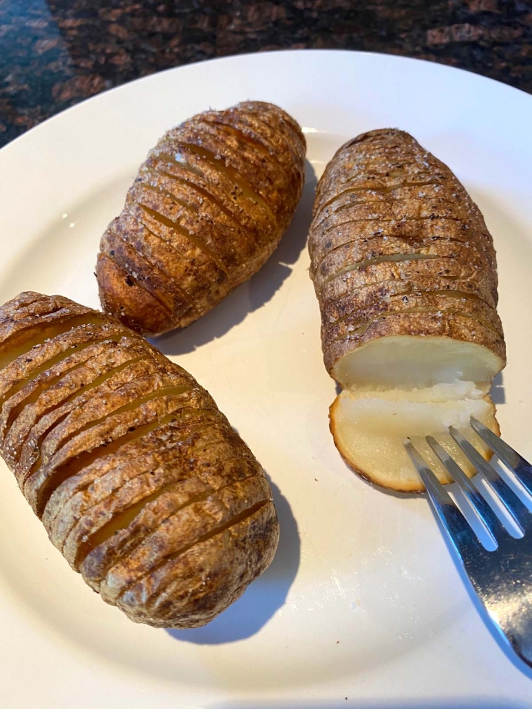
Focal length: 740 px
<question>With the gripper opened to 5 inches, will the hasselback potato located at <402, 305> fit between the fingers? Format: JSON</question>
<answer>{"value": true}</answer>
<question>If you measured the cut end of potato located at <417, 363> with a tape, what would you get along its longest side? Report lengths in inches. Format: JSON</question>
<answer>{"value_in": 2.0}</answer>
<question>what depth is the hasselback potato located at <402, 305> at
Report lengths in inches. Format: JSON</question>
<answer>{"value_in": 8.4}</answer>
